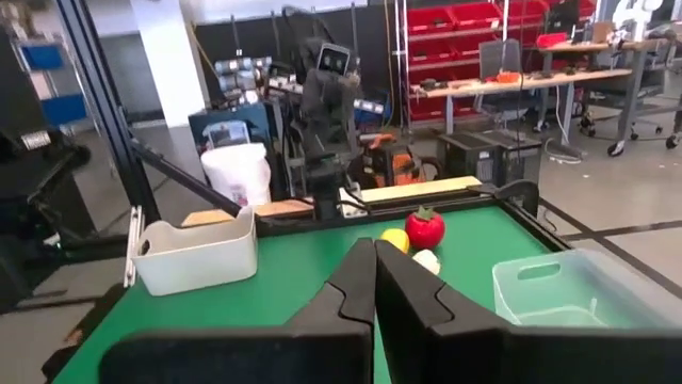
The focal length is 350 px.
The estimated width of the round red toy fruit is seven centimetres.
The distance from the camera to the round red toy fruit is fifty-eight centimetres.
